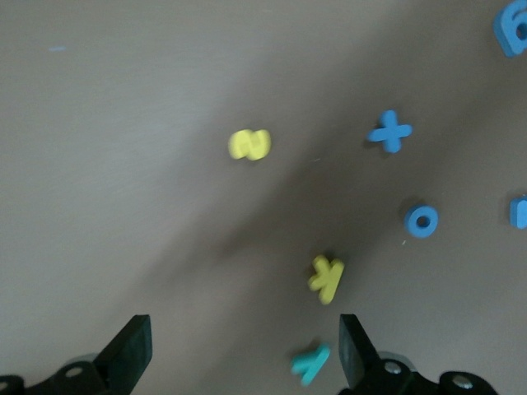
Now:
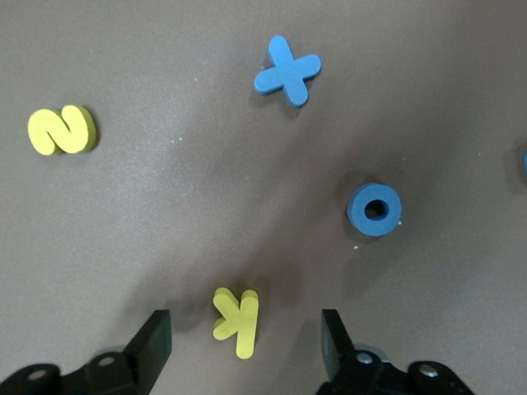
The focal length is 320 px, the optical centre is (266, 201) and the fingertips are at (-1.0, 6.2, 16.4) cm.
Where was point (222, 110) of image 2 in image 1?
[344, 146]
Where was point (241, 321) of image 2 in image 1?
[329, 279]
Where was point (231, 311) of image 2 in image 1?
[324, 272]
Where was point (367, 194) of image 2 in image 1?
[420, 211]
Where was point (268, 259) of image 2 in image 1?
[352, 241]
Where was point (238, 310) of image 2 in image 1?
[328, 272]
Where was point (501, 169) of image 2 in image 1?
[496, 208]
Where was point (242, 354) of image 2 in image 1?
[324, 301]
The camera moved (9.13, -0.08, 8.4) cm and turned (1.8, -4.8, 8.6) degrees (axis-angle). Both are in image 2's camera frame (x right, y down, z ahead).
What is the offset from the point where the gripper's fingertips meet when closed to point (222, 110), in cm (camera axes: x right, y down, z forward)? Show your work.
Match in image 1: (344, 146)
Lens distortion: small
With the camera's turn undone = (344, 146) rotated by (-1.8, 4.8, -8.6) degrees = (364, 142)
Disparity in x = 364 - 222 = 142 px
Pixels from centre = 364 - 266 = 98 px
Depth = (focal length · move right - pixels from centre · move ahead) / disparity = (320 · 9.13 - 98 · 8.4) / 142 = (2921.6 - 823.2) / 142 = 2098.4 / 142 = 14.8 cm
Right of the camera = (x - centre x) · depth / focal length = (222 - 266) · 14.8 / 320 = -2.0 cm
Down from the camera = (y - centre y) · depth / focal length = (110 - 201) · 14.8 / 320 = -4.2 cm
From the fingertips = (right, down, depth) - fingertips = (-2.0, -4.2, 14.8) - (-1.0, 6.2, 16.4) = (-1.0, -10.4, -1.6) cm
Between the fingers? no
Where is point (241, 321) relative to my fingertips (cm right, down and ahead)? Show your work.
Match in image 1: (329, 279)
Lens distortion: small
With the camera's turn undone = (329, 279) rotated by (-1.8, 4.8, -8.6) degrees = (370, 279)
Disparity in x = 370 - 241 = 129 px
Pixels from centre = 370 - 266 = 104 px
Depth = (focal length · move right - pixels from centre · move ahead) / disparity = (320 · 9.13 - 104 · 8.4) / 129 = (2921.6 - 873.6) / 129 = 2048 / 129 = 15.9 cm
Right of the camera = (x - centre x) · depth / focal length = (241 - 266) · 15.9 / 320 = -1.2 cm
Down from the camera = (y - centre y) · depth / focal length = (321 - 201) · 15.9 / 320 = 6.0 cm
From the fingertips = (right, down, depth) - fingertips = (-1.2, 6.0, 15.9) - (-1.0, 6.2, 16.4) = (-0.2, -0.2, -0.5) cm
Between the fingers? yes
